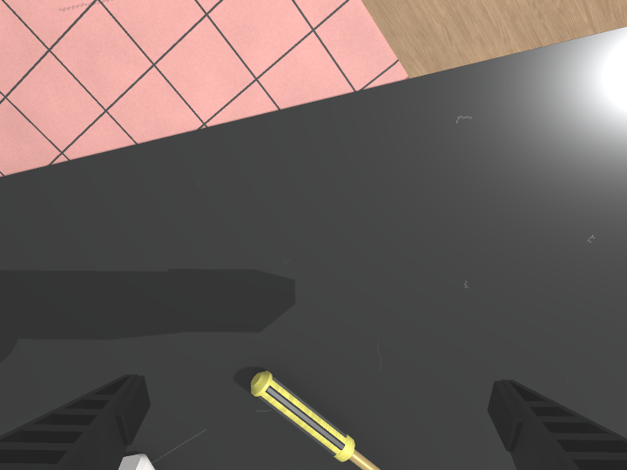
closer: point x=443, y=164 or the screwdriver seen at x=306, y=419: Point x=443, y=164.
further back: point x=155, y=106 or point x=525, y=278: Point x=525, y=278.
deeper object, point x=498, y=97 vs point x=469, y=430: Point x=469, y=430.
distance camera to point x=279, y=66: 14.6 cm.
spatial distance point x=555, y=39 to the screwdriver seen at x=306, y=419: 110.2 cm.
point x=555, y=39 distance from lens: 94.7 cm.
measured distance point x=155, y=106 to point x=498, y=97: 13.0 cm.
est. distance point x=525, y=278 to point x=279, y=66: 14.0 cm.
